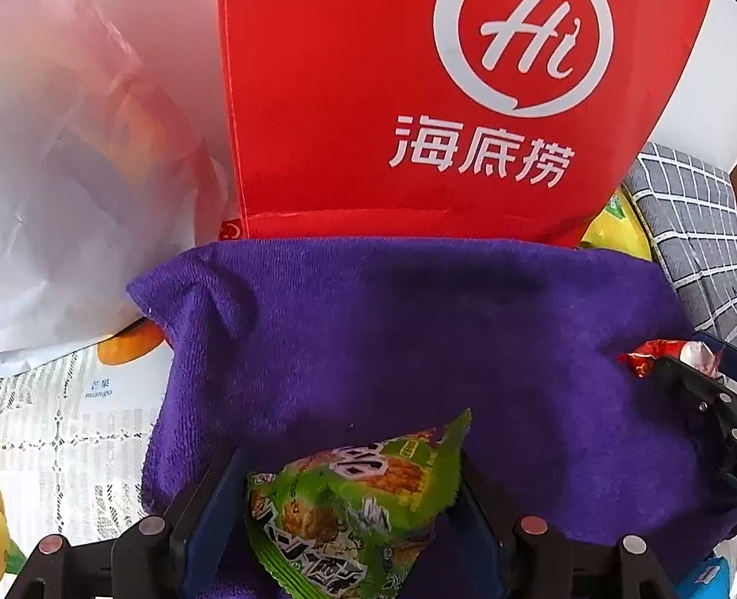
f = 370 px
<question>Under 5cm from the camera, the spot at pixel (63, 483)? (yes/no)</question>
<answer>no</answer>
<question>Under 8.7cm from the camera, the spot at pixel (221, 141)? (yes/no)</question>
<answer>no</answer>
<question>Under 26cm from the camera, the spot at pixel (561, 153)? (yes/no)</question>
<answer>yes</answer>
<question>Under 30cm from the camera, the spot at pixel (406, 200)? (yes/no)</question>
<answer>yes</answer>
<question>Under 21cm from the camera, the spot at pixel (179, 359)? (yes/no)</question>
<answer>yes</answer>
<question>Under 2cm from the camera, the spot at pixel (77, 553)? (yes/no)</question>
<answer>no</answer>
